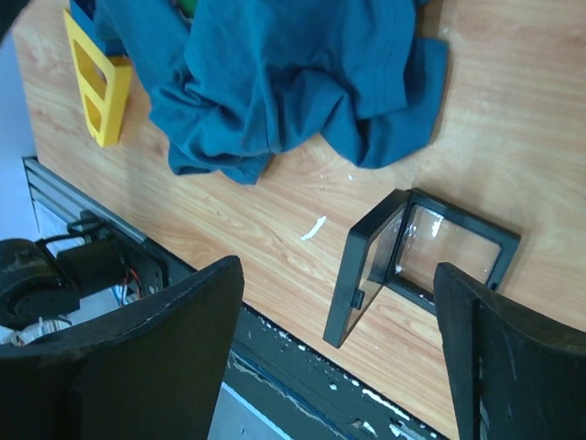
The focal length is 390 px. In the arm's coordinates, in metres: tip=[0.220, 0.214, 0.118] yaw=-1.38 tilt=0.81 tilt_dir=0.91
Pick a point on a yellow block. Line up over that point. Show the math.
Yellow block: at (103, 89)
Where the gripper would land: (440, 206)
Error right in the image ≈ -0.365 m
Error up in the image ≈ 0.070 m
Image right, in the arm's axes = (cos(yaw), sin(yaw)) = (cos(-1.38), sin(-1.38)) = (0.190, -0.982)
Image up, in the arm's axes = (-sin(yaw), cos(yaw)) = (0.982, 0.190)
Move = error right · image right + error up · image up = -0.365 · (0.190, -0.982) + 0.070 · (0.982, 0.190) = (-0.001, 0.372) m
Target = tip + move = (0.220, 0.214) + (-0.001, 0.372) = (0.219, 0.586) m
Distance to move = √((-0.001)² + 0.372²) = 0.372 m
Lined up to begin with (within 0.02 m)? 0.372 ≥ 0.02, so no
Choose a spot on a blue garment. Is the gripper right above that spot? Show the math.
Blue garment: at (282, 71)
Where the gripper would land: (440, 206)
Error right in the image ≈ -0.081 m
Error up in the image ≈ 0.075 m
Image right, in the arm's axes = (cos(yaw), sin(yaw)) = (cos(-1.38), sin(-1.38)) = (0.190, -0.982)
Image up, in the arm's axes = (-sin(yaw), cos(yaw)) = (0.982, 0.190)
Move = error right · image right + error up · image up = -0.081 · (0.190, -0.982) + 0.075 · (0.982, 0.190) = (0.058, 0.094) m
Target = tip + move = (0.220, 0.214) + (0.058, 0.094) = (0.278, 0.308) m
Distance to move = √(0.058² + 0.094²) = 0.110 m
Lined up (within 0.02 m)? 0.110 ≥ 0.02, so no
